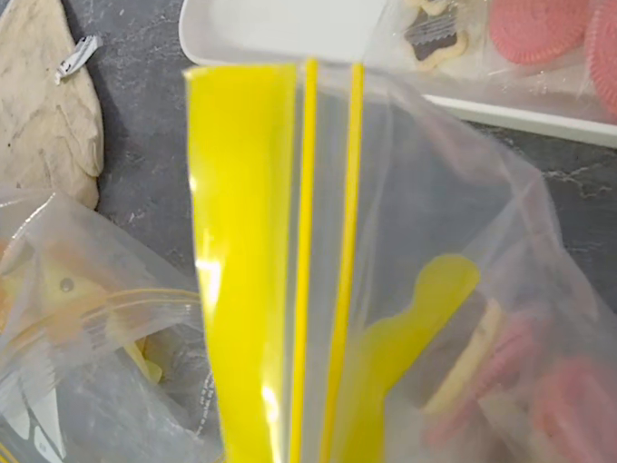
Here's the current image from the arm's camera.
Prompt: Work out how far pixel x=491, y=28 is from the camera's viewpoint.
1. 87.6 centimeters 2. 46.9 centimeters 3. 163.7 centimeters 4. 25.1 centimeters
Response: 4

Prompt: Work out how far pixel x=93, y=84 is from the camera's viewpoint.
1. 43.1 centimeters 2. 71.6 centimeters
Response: 1

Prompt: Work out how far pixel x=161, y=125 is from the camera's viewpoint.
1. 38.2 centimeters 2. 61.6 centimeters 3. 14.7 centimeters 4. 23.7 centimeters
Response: 1

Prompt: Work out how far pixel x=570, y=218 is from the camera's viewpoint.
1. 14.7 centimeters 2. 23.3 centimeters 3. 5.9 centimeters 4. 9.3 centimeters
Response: 2

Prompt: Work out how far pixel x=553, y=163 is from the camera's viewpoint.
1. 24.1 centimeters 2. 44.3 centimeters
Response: 1

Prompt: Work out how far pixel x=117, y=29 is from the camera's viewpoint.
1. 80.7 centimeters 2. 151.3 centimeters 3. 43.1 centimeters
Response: 3

